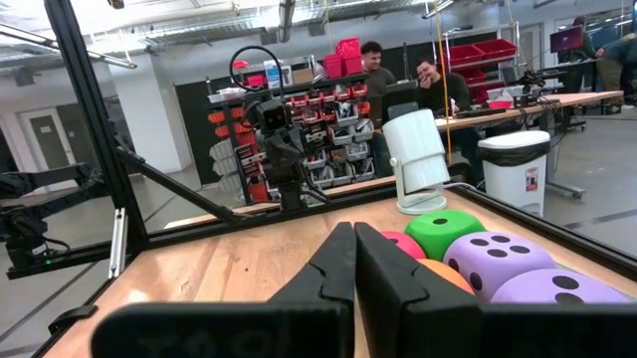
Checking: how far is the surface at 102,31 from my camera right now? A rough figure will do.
386 cm
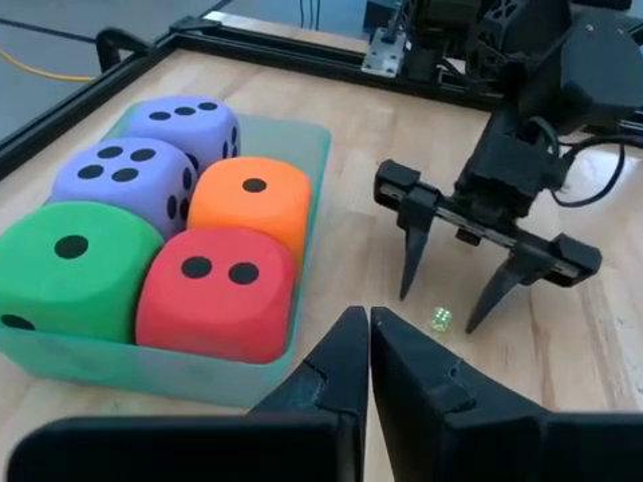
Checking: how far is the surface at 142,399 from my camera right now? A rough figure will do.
27 cm
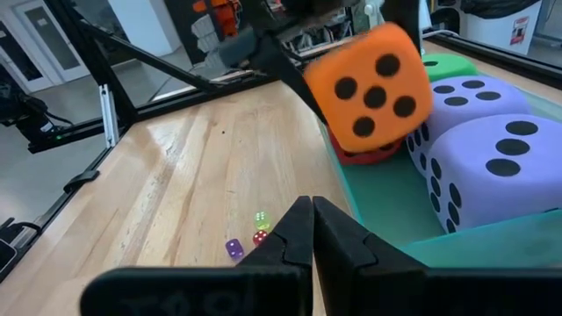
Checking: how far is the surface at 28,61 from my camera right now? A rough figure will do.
358 cm
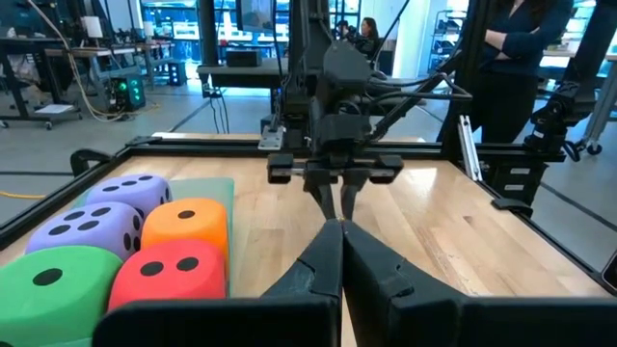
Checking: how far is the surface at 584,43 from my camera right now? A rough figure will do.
63 cm
